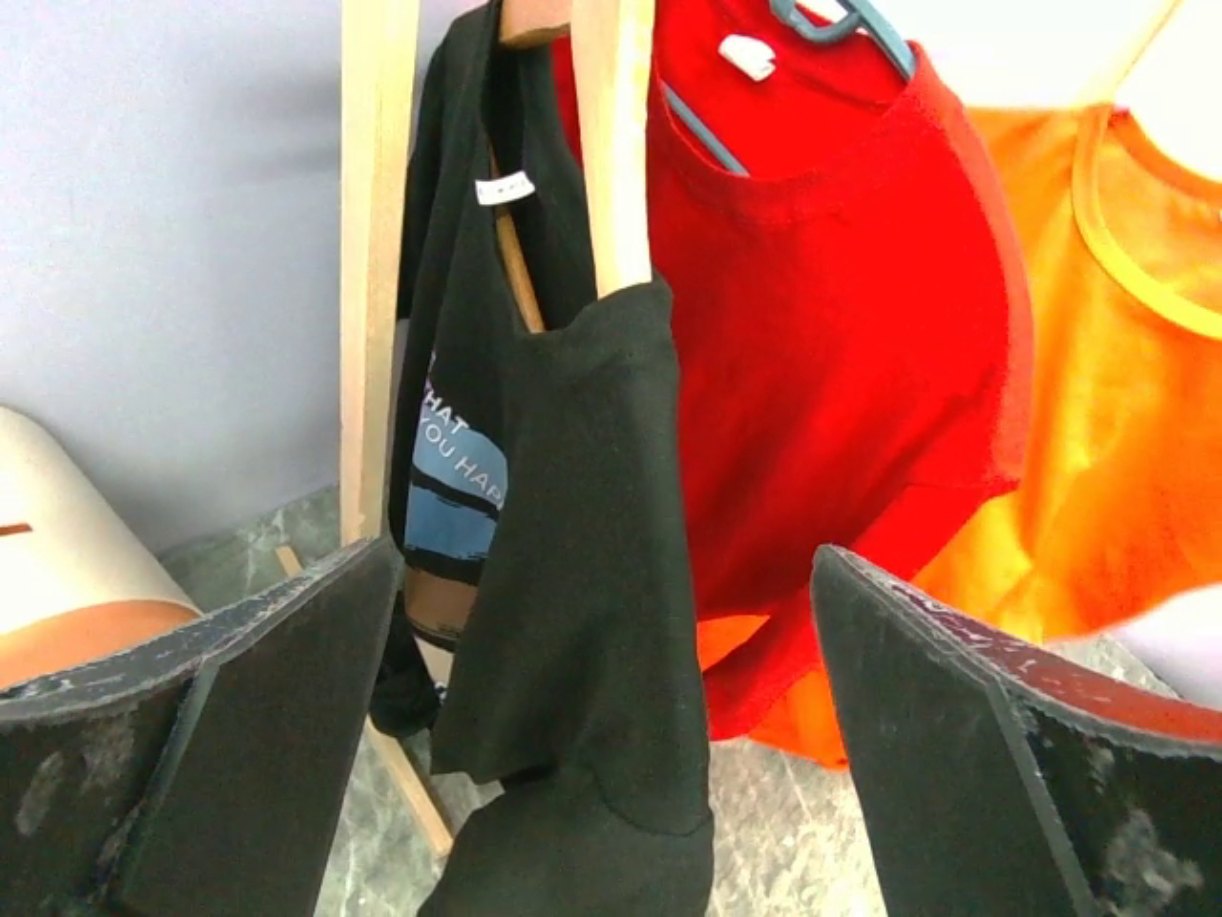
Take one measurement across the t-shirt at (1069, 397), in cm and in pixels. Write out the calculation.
Real span ≈ 35.5 cm
Endpoints: (1069, 111), (1069, 635)
Span in pixels = 635 − 111 = 524 px
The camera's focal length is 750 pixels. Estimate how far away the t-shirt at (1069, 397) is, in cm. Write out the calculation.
Distance from the camera = focal length × real span ÷ span in pixels = 750 × 35.5 ÷ 524 = 50.8 cm
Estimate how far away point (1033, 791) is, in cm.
7.4
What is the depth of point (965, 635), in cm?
9.7
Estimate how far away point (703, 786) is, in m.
0.216
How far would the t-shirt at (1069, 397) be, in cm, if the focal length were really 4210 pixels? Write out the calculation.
Distance from the camera = focal length × real span ÷ span in pixels = 4210 × 35.5 ÷ 524 = 285.2 cm
